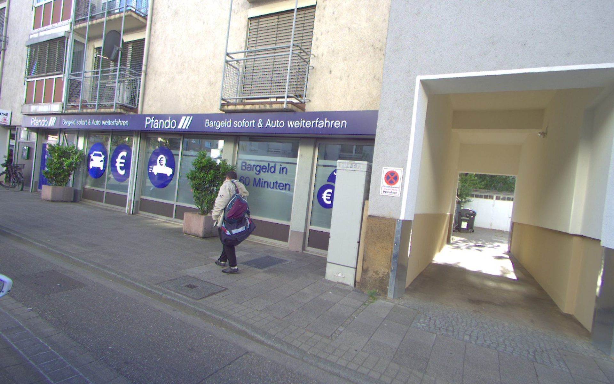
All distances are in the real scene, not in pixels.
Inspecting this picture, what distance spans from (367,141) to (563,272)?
158 inches

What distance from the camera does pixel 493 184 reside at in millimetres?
31771

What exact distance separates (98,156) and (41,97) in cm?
327

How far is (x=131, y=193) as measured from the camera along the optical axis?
31.5 feet

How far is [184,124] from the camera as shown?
809cm

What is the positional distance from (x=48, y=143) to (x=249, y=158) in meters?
7.82

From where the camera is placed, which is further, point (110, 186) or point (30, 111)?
point (30, 111)

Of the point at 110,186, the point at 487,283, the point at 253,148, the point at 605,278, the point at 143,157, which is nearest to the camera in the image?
the point at 605,278

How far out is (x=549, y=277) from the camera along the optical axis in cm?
625

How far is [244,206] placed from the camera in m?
4.85

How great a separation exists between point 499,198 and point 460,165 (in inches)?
856

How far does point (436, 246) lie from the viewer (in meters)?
8.70

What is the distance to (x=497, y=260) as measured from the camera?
32.1 ft

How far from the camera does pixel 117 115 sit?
31.0 feet

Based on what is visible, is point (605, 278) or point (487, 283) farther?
point (487, 283)

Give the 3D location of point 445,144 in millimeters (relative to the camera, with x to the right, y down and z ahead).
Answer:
(3565, -1390, 8193)

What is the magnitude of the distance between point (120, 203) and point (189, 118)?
4225 millimetres

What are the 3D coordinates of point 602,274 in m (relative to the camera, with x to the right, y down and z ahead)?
(3.85, 0.93, 4.14)

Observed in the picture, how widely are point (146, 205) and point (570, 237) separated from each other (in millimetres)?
10136

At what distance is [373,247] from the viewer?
4.68 m

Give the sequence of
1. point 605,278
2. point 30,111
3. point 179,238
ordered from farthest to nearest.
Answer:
1. point 30,111
2. point 179,238
3. point 605,278

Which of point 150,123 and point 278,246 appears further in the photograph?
point 150,123

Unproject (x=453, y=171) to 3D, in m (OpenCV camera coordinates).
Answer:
(5.30, -1.02, 11.51)
